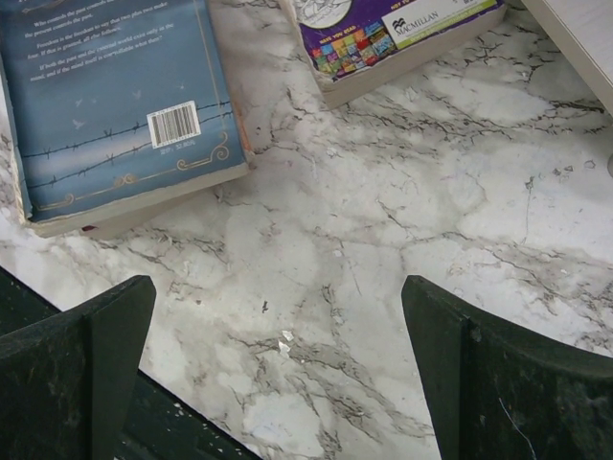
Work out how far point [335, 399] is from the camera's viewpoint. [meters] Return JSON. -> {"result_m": 0.279}
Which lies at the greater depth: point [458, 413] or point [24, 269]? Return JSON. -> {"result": "point [24, 269]"}
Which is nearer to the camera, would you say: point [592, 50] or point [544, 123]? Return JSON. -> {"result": "point [592, 50]"}
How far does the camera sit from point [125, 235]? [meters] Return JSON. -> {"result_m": 0.337}
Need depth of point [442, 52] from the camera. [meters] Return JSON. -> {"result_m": 0.290}
